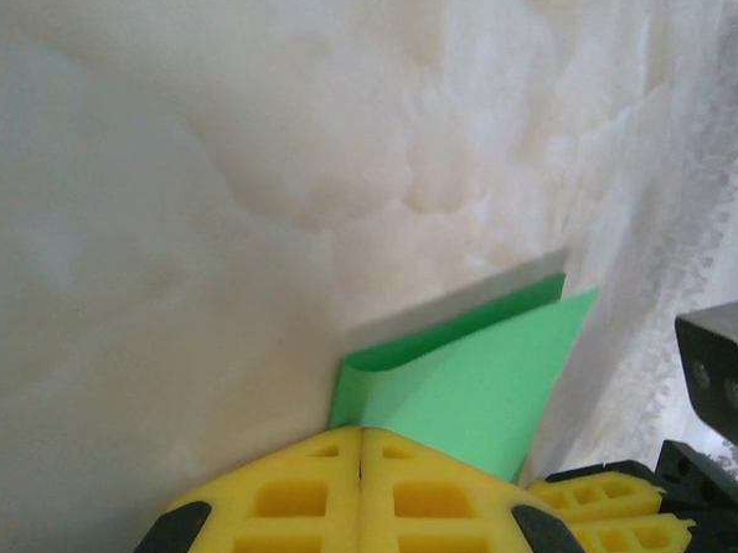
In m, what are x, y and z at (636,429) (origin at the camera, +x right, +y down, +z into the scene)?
(0.180, 0.103, 0.331)

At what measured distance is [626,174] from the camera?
173 millimetres

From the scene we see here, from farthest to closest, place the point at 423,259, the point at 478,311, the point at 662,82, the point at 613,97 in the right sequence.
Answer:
the point at 662,82 → the point at 613,97 → the point at 478,311 → the point at 423,259

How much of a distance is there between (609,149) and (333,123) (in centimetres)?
11.8

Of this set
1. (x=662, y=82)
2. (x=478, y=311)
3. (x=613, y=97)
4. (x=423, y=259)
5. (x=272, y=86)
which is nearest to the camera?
(x=272, y=86)

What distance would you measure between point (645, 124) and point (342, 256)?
147mm

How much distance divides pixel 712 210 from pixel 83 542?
371 millimetres

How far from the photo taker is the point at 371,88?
0.075 metres

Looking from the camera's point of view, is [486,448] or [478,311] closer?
[478,311]

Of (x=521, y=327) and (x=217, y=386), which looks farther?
(x=521, y=327)

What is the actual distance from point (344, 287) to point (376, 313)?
0.44 inches

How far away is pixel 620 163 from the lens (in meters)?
0.166

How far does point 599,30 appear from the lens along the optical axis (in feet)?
0.416

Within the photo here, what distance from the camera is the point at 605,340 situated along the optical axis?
0.697 feet

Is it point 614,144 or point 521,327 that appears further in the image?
point 614,144

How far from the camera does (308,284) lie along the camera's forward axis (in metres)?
0.076

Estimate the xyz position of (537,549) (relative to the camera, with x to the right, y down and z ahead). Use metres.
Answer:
(0.019, 0.031, 0.055)

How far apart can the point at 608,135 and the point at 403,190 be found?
9.7cm

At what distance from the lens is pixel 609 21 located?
0.426 ft

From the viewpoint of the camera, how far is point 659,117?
18.3 cm

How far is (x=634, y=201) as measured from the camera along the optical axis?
18.8cm

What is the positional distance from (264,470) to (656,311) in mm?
269

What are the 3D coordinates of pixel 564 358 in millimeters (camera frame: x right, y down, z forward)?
(70, 30, 177)
